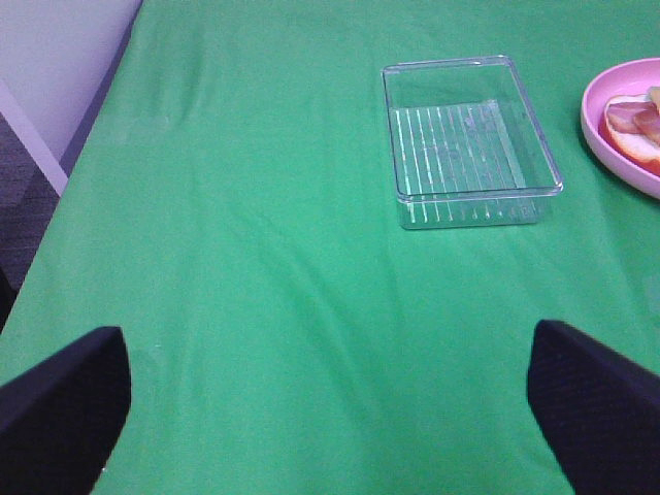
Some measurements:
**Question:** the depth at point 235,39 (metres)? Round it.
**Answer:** 0.68 metres

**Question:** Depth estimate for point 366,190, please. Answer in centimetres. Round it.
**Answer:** 49 centimetres

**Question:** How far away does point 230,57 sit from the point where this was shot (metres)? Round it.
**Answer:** 0.66 metres

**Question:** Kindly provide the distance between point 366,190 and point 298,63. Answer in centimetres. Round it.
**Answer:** 24 centimetres

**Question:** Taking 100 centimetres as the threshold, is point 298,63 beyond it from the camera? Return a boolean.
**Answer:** False

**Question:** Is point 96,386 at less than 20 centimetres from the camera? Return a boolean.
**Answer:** True

